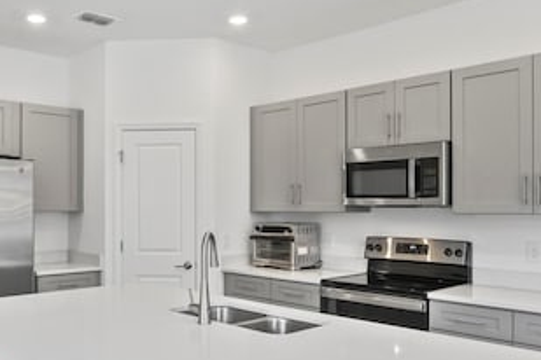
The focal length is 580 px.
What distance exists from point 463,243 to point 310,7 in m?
1.87

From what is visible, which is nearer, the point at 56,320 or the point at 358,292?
the point at 56,320

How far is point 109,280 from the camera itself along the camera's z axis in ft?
14.6

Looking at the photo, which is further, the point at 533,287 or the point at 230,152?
the point at 230,152

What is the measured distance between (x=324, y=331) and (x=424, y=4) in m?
2.65

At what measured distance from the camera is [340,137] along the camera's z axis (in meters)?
4.30

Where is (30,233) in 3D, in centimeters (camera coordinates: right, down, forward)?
(-176, 39, 402)

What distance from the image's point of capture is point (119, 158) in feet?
14.9

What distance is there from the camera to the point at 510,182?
3519 mm

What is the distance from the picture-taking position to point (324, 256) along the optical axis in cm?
468

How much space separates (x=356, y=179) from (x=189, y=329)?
2.26 metres

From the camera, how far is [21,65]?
4753 millimetres

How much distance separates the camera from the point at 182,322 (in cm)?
231

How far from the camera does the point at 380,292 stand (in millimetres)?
3651

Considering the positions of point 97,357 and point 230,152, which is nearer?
point 97,357

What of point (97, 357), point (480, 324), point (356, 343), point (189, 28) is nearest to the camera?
point (97, 357)

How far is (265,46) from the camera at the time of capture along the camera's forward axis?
4.93 meters

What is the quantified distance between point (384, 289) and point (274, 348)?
6.16 ft

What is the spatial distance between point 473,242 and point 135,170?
2494 mm

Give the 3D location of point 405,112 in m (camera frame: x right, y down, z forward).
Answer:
(0.85, -0.43, 3.97)

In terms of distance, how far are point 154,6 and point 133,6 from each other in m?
0.14

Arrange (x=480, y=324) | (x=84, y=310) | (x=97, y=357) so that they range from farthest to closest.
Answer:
(x=480, y=324)
(x=84, y=310)
(x=97, y=357)

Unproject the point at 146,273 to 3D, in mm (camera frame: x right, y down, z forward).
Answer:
(-998, 751, 4485)
